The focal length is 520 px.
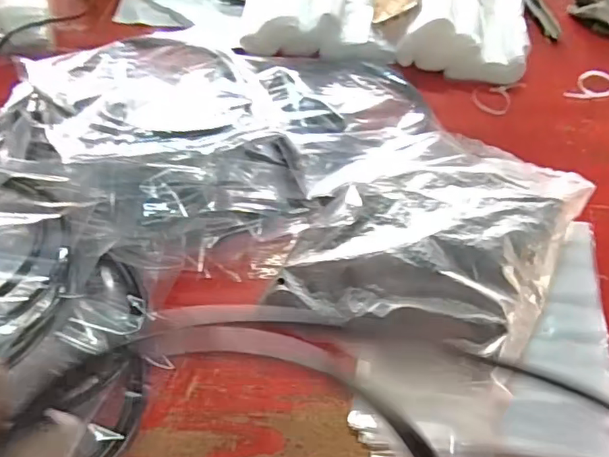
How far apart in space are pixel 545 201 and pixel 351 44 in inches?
15.10

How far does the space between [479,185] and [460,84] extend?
0.265m

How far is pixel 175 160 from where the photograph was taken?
609 millimetres

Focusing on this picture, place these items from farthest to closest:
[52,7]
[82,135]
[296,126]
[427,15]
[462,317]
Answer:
1. [52,7]
2. [427,15]
3. [296,126]
4. [82,135]
5. [462,317]

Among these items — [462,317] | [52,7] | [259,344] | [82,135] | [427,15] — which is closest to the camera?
[462,317]

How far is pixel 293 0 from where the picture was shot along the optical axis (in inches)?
33.61

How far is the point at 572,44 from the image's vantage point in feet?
2.868

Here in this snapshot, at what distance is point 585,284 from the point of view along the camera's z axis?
573 millimetres

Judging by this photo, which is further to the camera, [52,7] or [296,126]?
[52,7]

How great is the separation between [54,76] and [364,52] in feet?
1.362

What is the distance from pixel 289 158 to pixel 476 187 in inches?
8.92

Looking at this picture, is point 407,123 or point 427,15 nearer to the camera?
point 407,123

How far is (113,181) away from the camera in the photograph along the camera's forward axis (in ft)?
1.956

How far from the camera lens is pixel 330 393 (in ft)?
1.677

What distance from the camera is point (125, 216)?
0.594 meters

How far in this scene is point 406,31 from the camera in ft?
2.636

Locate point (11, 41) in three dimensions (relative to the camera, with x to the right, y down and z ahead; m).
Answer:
(-0.397, -0.252, 0.821)

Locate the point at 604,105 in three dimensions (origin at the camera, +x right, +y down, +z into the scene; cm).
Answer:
(45.7, -18.6, 77.0)

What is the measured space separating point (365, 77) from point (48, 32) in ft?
1.494

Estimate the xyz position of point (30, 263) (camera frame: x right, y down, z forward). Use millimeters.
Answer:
(-254, 36, 531)

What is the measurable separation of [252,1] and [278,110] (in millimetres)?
276

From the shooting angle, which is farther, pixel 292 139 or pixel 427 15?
pixel 427 15

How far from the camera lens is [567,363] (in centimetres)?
52.1
